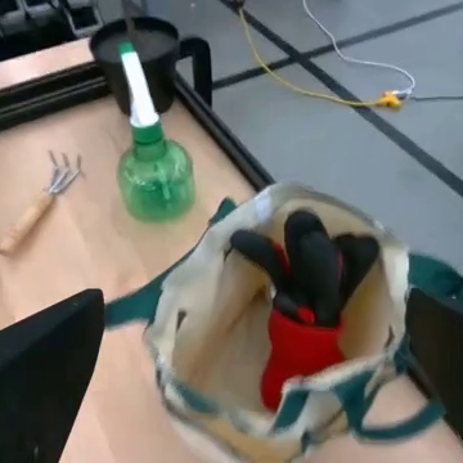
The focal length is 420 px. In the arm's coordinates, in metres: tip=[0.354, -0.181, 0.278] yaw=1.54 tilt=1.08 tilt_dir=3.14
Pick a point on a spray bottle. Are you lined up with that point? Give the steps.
Spray bottle: pixel (154, 172)
Going straight down, the gripper lands: below the image
Error right in the image ≈ -0.086 m
Error up in the image ≈ 0.289 m
Image right, in the arm's axes = (cos(yaw), sin(yaw)) = (cos(1.54), sin(1.54)) = (0.031, 1.000)
Image up, in the arm's axes = (-sin(yaw), cos(yaw)) = (-1.000, 0.031)
Move = error right · image right + error up · image up = -0.086 · (0.031, 1.000) + 0.289 · (-1.000, 0.031) = (-0.292, -0.077) m
Target = tip + move = (0.354, -0.181) + (-0.292, -0.077) = (0.062, -0.258) m
Length of the move = √((-0.292)² + (-0.077)²) = 0.302 m
Lined up (within 0.02 m)? 0.302 ≥ 0.02, so no
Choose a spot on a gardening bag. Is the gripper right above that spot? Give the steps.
Gardening bag: pixel (203, 304)
Going straight down, the gripper lands: below the image
Error right in the image ≈ -0.027 m
Error up in the image ≈ 0.102 m
Image right, in the arm's axes = (cos(yaw), sin(yaw)) = (cos(1.54), sin(1.54)) = (0.031, 1.000)
Image up, in the arm's axes = (-sin(yaw), cos(yaw)) = (-1.000, 0.031)
Move = error right · image right + error up · image up = -0.027 · (0.031, 1.000) + 0.102 · (-1.000, 0.031) = (-0.103, -0.024) m
Target = tip + move = (0.354, -0.181) + (-0.103, -0.024) = (0.251, -0.205) m
Length of the move = √((-0.103)² + (-0.024)²) = 0.106 m
Lined up (within 0.02 m)? 0.106 ≥ 0.02, so no
